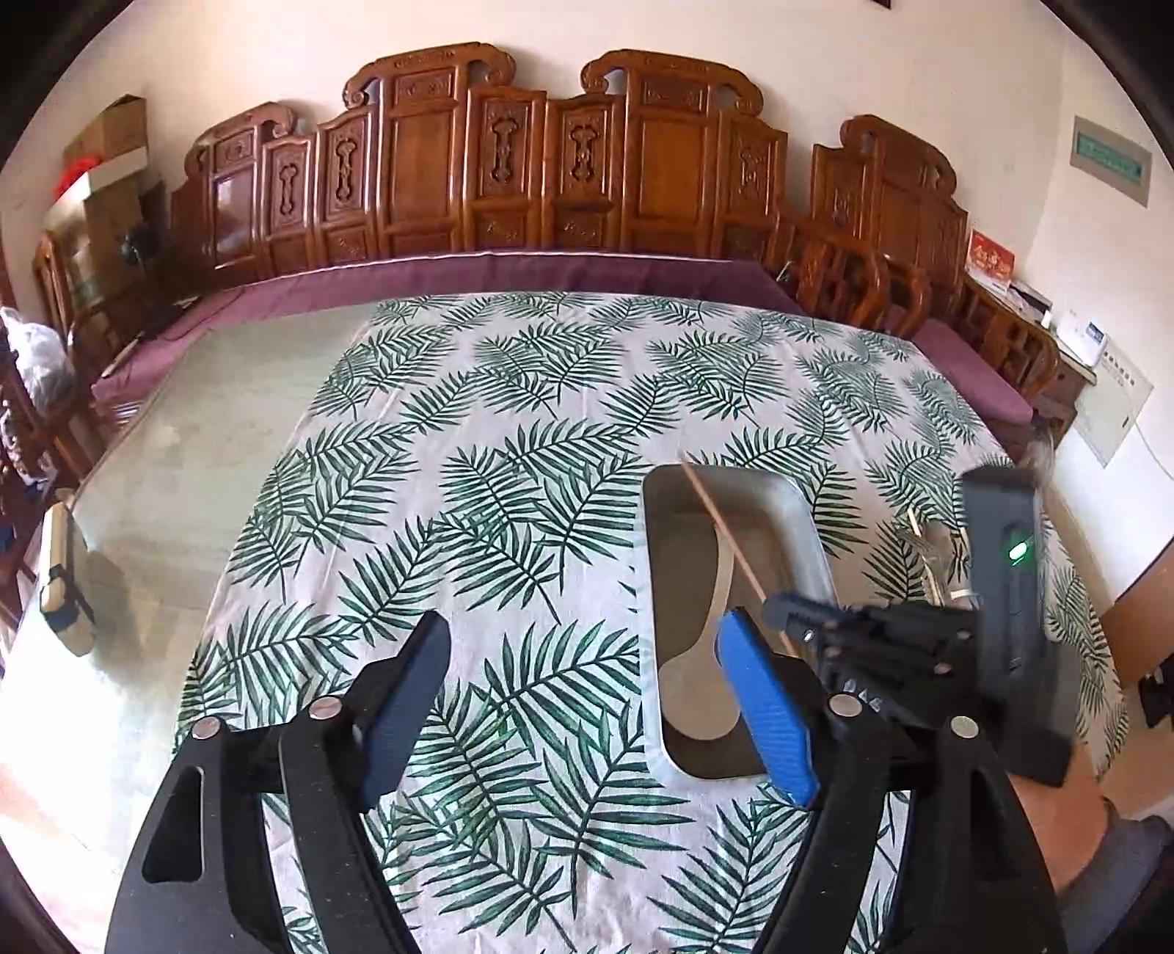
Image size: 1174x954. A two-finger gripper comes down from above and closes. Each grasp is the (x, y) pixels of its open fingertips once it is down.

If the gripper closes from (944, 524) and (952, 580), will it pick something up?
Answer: No

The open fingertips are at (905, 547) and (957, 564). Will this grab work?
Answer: No

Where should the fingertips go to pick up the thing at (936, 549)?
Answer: [[922, 514], [930, 571]]

